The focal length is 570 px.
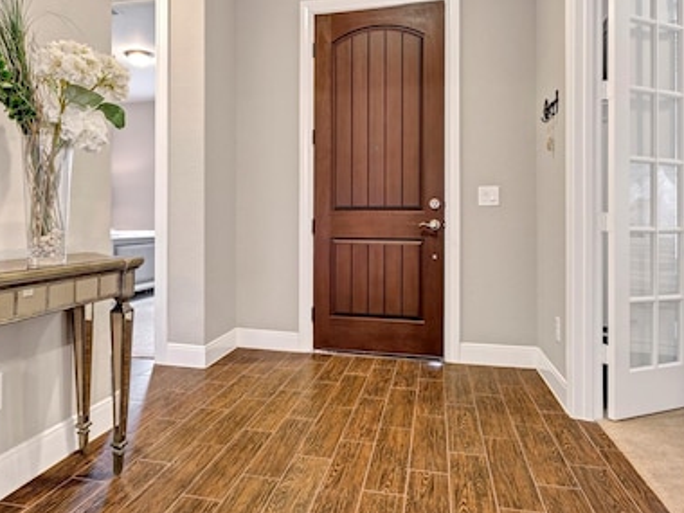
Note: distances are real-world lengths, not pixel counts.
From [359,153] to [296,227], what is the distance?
651mm

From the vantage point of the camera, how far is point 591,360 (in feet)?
8.93

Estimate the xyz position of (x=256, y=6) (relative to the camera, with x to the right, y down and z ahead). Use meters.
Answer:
(-0.60, -1.75, 3.81)

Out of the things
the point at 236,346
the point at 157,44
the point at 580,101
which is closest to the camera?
the point at 580,101

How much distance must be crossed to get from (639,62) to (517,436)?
5.88 feet

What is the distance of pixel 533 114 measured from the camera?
3540mm

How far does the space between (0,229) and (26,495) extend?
2.93ft

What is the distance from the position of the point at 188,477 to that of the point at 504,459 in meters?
1.19

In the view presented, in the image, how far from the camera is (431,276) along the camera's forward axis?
3.72 meters

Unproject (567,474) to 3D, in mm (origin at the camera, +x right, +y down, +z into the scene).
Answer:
(799, 772, 2195)

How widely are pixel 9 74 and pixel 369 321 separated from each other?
271cm

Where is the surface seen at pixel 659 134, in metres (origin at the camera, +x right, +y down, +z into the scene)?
(1.50, -0.59, 2.82)

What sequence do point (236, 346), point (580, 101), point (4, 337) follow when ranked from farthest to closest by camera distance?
point (236, 346) → point (580, 101) → point (4, 337)

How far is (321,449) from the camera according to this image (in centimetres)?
235

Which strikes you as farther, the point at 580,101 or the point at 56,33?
the point at 580,101

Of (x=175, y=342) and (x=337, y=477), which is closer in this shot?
(x=337, y=477)

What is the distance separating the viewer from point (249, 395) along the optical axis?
9.80 ft

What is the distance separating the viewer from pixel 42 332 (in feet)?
6.67

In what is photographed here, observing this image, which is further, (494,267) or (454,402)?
(494,267)

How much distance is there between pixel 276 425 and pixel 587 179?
1.77 m

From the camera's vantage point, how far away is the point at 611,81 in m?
2.62

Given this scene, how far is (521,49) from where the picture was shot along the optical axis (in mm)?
3526

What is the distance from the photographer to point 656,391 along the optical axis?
286cm
